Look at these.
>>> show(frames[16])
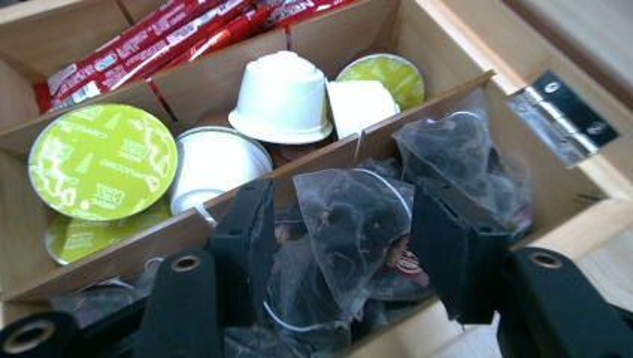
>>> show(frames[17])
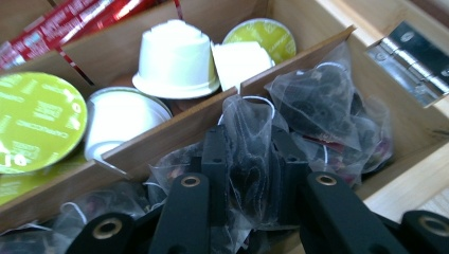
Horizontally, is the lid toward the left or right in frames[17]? Left.
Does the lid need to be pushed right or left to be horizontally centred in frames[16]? Right.
